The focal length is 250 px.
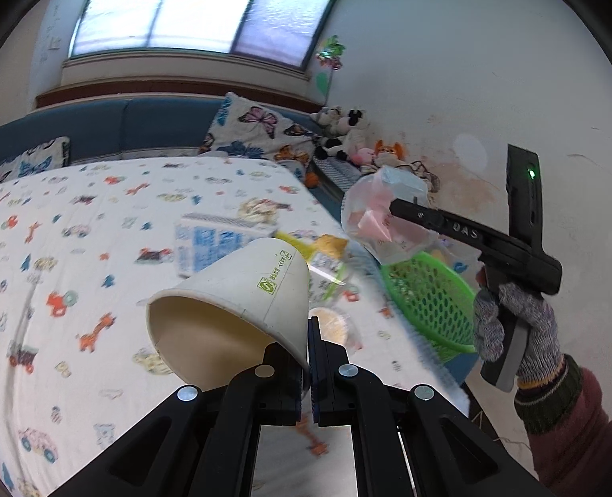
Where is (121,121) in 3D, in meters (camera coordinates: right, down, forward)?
(-0.882, -0.634, 0.819)

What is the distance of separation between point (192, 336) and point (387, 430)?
10.3cm

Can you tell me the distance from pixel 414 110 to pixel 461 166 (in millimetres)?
417

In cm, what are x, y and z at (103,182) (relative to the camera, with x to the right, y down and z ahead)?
(-38.1, -13.2, 33.6)

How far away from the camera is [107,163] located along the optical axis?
1.273ft

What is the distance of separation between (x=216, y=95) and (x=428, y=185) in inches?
51.92

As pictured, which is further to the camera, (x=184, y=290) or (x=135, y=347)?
(x=135, y=347)

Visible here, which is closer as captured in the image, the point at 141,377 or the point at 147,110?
the point at 141,377

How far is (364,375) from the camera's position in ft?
0.246

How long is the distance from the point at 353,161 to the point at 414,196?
1150 millimetres

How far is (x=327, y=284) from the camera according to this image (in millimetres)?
269

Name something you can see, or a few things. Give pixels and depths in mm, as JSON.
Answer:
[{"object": "white paper cup", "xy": [238, 305], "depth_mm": 79}]

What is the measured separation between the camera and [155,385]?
0.160 m

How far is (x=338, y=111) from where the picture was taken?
1.405m

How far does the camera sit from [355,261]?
0.402 metres

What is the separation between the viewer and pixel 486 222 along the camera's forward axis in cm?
84.8

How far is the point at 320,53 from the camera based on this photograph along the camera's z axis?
1176 mm

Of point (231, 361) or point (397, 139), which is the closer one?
point (231, 361)
